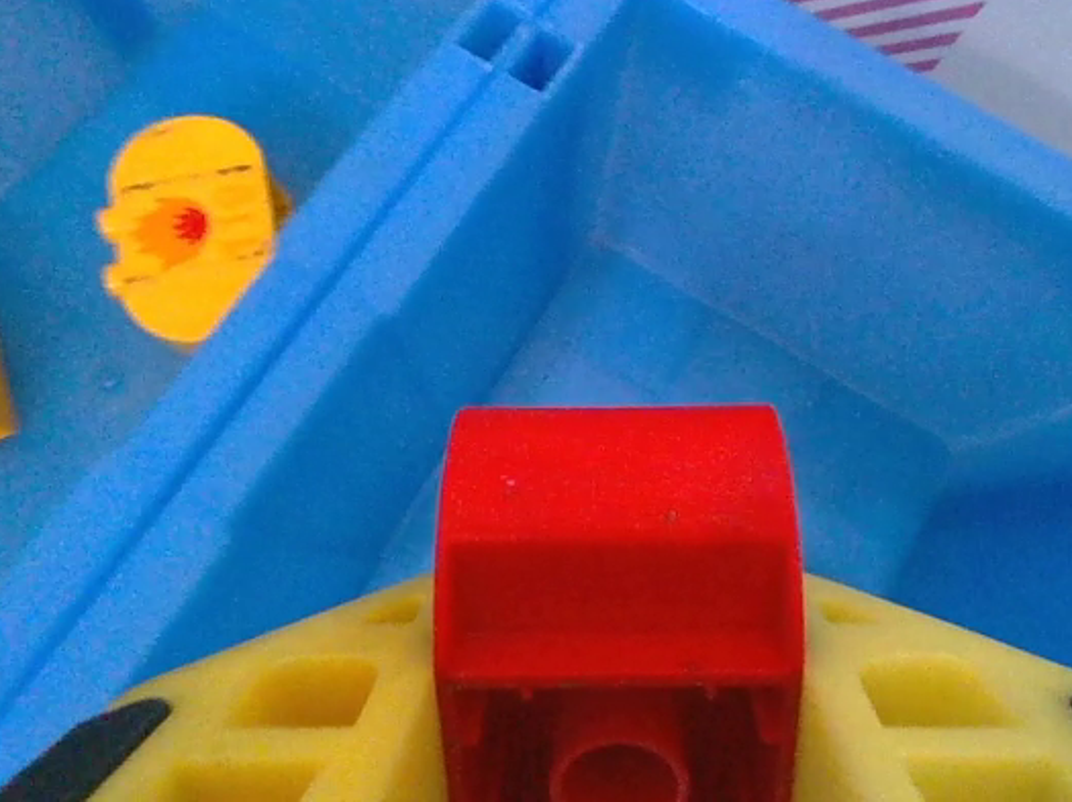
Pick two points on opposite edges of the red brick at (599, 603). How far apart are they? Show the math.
Actual span ~ 3.1 cm
Opposite edges: (435, 603), (803, 603)
Span in the image = 803 - 435 = 368 px
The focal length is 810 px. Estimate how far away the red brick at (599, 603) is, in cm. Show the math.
Depth = focal length * actual span / span in the image = 810 * 3.1 / 368 = 6.8 cm
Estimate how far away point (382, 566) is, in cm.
21.1
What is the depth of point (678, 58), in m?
0.16
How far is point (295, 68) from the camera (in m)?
0.24
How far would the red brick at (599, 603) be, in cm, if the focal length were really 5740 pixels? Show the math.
Depth = focal length * actual span / span in the image = 5740 * 3.1 / 368 = 48.4 cm
